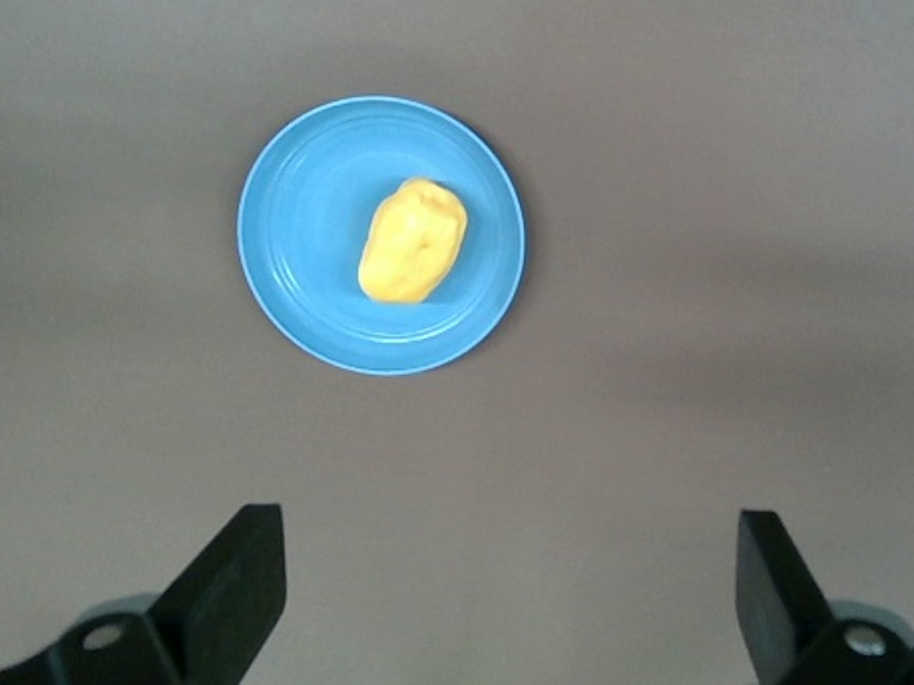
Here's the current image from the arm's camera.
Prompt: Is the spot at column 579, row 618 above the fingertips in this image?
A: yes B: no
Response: B

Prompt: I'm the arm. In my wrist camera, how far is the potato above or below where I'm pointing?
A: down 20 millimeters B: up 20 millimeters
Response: B

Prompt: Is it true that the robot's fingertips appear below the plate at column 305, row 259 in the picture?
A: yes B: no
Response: A

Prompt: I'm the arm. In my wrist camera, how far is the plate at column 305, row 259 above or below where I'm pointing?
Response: up 3 millimeters

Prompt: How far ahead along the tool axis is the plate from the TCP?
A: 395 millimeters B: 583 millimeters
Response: A

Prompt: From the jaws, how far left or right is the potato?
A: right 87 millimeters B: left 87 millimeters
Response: B

